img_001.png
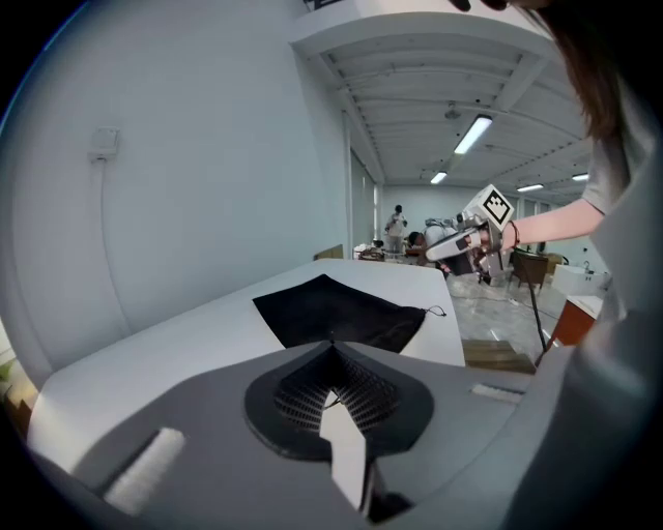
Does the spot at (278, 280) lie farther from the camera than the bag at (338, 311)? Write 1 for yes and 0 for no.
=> 1
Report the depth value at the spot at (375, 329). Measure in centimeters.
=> roughly 26.6 cm
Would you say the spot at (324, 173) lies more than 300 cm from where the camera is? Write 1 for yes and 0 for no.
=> 0
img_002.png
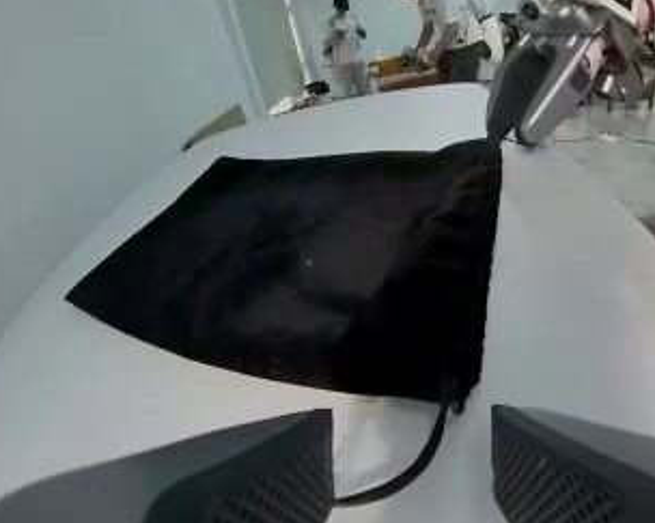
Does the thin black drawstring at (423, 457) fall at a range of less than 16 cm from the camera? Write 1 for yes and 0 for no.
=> 1
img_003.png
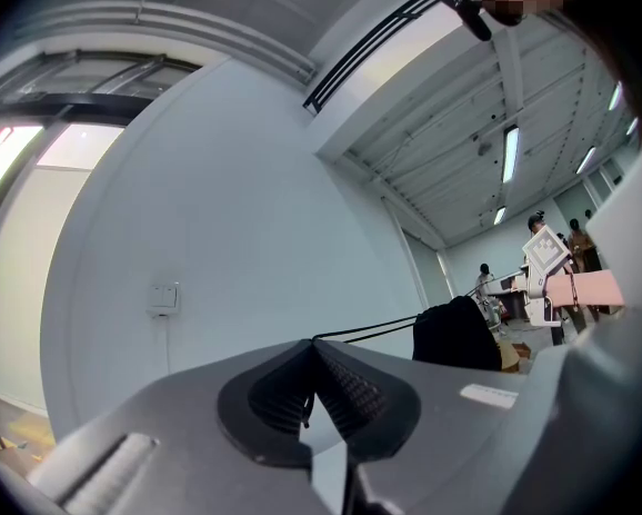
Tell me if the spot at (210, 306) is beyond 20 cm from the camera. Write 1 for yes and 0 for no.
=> 1
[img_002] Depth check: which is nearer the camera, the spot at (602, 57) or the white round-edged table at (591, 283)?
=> the white round-edged table at (591, 283)
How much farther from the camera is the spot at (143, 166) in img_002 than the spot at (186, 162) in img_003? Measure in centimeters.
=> 26.2 cm
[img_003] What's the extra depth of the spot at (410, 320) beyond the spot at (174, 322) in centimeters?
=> roughly 89.4 cm
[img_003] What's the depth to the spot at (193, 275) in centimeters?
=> roughly 42.3 cm
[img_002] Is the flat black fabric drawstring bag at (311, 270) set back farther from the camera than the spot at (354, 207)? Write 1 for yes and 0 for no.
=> 0
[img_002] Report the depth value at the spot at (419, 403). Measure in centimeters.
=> roughly 12.3 cm
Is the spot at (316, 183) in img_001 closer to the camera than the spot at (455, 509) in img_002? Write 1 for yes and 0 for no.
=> 0
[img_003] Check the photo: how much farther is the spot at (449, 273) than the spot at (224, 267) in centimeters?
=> roughly 366.0 cm
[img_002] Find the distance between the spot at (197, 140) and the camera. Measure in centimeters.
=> roughly 103.6 cm
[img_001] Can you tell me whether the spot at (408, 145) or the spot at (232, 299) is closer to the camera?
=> the spot at (232, 299)
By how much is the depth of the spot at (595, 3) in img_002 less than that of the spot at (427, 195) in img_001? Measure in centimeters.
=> 444.1 cm
